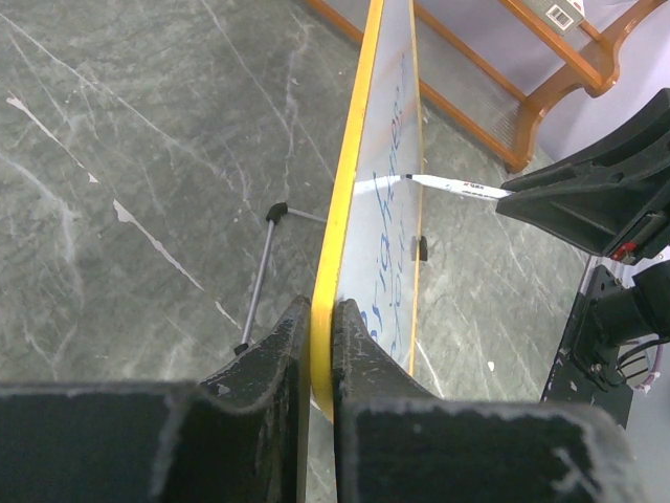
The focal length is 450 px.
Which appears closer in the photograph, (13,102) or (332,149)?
(13,102)

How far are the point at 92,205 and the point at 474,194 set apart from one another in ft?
0.95

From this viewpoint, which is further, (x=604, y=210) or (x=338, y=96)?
(x=338, y=96)

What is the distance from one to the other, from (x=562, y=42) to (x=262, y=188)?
41.8 centimetres

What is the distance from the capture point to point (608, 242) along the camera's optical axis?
0.30 m

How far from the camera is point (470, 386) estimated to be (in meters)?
0.45

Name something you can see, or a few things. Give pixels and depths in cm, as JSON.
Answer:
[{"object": "marker", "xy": [458, 188], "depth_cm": 33.1}, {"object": "thin prop leg", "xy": [259, 275], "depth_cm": 39.1}]

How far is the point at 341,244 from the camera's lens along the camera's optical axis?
0.472ft

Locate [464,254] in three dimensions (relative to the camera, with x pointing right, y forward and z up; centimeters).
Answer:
(15.4, 53.4, -0.3)

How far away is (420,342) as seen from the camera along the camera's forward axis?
1.467ft

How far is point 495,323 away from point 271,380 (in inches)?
18.75

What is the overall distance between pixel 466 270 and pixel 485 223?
0.297 ft

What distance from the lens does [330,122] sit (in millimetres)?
519

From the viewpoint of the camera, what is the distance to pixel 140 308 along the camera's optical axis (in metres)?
0.33

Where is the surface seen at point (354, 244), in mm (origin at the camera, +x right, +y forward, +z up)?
(7, 160, 2)

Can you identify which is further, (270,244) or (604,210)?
(270,244)

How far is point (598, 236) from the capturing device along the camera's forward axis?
12.15 inches

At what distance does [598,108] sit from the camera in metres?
0.71
